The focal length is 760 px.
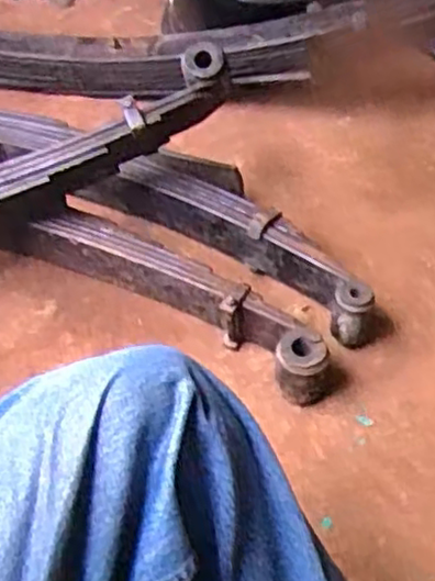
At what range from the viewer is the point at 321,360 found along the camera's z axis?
888 mm

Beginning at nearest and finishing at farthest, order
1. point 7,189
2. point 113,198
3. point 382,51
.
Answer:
point 7,189 < point 113,198 < point 382,51

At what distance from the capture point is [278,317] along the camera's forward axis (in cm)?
93.7

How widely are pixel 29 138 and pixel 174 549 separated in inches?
32.72

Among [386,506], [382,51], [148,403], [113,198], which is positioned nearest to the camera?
[148,403]

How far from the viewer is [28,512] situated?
47.2 cm

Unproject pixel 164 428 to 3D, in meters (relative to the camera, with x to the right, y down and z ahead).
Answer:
(-0.034, 0.089, 0.493)

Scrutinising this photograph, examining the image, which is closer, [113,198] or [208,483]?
[208,483]

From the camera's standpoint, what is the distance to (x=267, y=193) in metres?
1.192

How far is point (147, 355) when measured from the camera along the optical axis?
0.526 meters

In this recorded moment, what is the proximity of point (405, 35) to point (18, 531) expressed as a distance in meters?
1.053

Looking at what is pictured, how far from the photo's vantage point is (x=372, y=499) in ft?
2.869

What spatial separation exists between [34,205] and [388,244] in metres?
0.515

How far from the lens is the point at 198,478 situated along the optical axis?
50.5 centimetres

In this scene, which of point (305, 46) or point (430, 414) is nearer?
point (430, 414)

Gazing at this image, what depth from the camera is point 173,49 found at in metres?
1.258

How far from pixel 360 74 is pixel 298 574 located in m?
0.897

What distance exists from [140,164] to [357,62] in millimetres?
413

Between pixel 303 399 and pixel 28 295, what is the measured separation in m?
0.411

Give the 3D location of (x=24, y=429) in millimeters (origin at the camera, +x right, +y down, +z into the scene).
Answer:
(-125, 90, 498)

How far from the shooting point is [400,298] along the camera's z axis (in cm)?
104.5

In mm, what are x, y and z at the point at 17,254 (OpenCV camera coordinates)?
(-294, -53, 1120)

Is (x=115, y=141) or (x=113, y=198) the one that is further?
(x=113, y=198)
